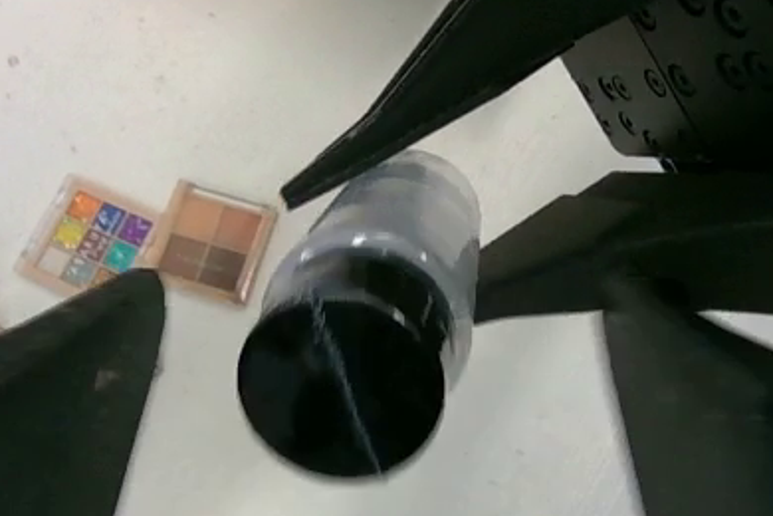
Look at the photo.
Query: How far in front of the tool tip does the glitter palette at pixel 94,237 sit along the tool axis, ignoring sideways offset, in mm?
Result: approximately 213 millimetres
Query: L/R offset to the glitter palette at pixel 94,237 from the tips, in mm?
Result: left by 196 millimetres
